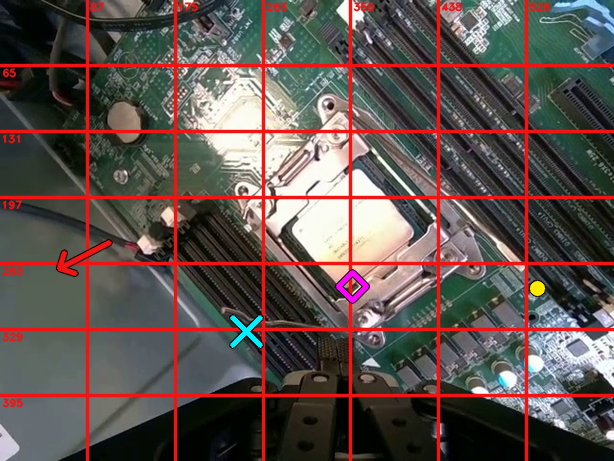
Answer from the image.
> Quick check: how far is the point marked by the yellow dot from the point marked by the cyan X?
Somewhere around 132 millimeters.
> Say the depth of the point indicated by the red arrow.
About 156 millimeters from the camera.
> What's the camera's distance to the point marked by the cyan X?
It's 188 millimeters away.
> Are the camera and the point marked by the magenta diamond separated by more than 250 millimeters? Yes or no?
no
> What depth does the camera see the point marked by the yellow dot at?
It's about 153 millimeters away.
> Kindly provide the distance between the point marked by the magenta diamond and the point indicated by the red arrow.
About 124 millimeters apart.
